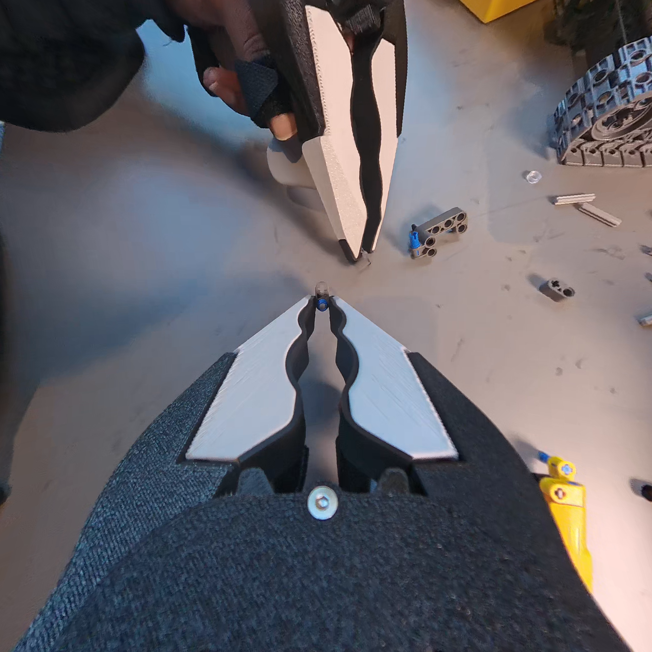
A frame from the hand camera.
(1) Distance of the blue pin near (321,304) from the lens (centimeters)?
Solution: 14.2 cm
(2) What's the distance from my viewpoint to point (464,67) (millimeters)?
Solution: 215 mm
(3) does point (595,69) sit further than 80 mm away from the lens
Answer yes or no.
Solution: Yes
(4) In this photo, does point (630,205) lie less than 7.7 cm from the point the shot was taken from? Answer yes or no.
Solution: No
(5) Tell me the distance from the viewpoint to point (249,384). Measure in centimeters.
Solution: 8.2 cm
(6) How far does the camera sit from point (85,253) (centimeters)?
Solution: 19.3 cm
